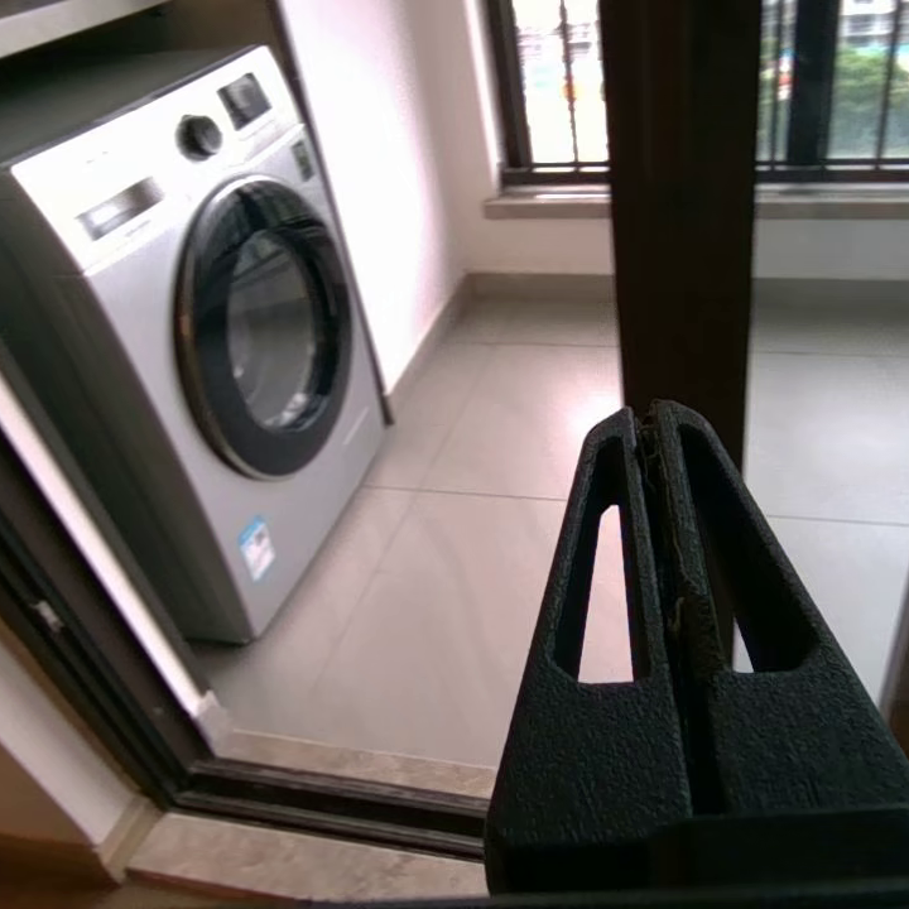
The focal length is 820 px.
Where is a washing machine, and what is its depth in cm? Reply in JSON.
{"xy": [114, 178], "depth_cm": 98.9}
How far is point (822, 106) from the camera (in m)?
1.872
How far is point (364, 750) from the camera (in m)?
1.252
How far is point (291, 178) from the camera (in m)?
1.305
